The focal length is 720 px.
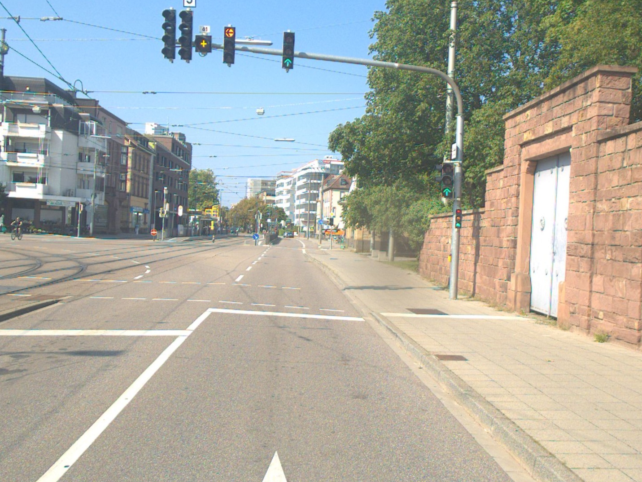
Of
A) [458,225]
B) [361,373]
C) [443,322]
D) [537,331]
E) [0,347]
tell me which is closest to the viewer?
[361,373]

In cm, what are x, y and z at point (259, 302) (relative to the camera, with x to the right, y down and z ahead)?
(-129, 122, 1515)

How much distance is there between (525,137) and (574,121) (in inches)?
102

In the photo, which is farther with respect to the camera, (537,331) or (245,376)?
(537,331)

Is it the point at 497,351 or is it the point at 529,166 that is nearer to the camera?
the point at 497,351

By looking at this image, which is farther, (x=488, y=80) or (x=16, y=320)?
(x=488, y=80)

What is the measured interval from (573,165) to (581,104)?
1.32 metres

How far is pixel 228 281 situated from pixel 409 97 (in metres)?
10.9

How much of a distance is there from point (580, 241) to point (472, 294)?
699 cm

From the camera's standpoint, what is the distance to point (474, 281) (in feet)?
60.2

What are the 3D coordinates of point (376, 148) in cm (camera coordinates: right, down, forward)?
(218, -344, 2833)

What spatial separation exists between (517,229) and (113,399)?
1030 centimetres

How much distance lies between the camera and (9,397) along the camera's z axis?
6.38 meters

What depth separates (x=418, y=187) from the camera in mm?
44049

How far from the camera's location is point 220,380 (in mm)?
7325

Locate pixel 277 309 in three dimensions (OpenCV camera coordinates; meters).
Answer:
(-0.85, 1.27, 14.02)

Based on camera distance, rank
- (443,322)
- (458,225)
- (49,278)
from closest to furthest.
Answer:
(443,322) → (458,225) → (49,278)

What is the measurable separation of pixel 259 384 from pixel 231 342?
2.60 meters

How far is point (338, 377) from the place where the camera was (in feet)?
25.3

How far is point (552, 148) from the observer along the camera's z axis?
42.7 ft

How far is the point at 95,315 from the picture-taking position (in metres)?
12.2

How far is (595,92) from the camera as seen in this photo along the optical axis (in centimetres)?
1112

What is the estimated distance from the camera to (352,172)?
106 ft
